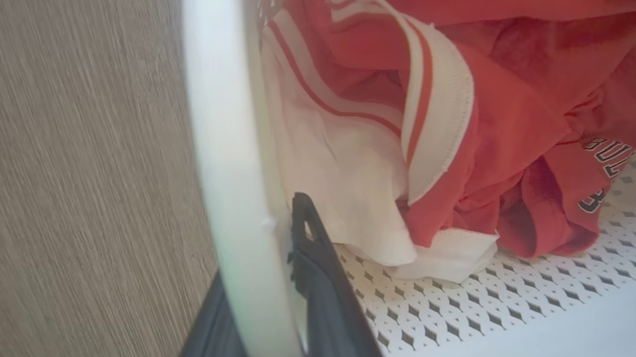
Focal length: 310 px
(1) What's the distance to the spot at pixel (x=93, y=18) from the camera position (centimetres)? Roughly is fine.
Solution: approximately 17 cm
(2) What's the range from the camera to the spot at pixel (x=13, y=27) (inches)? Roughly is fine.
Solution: approximately 6 in
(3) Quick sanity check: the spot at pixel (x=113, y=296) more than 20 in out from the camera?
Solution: no
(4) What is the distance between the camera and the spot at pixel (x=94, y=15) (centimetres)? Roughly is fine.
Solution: approximately 17 cm
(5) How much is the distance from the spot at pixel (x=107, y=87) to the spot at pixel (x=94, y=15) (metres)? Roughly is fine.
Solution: approximately 0.04 m
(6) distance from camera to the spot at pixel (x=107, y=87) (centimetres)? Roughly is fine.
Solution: approximately 18 cm
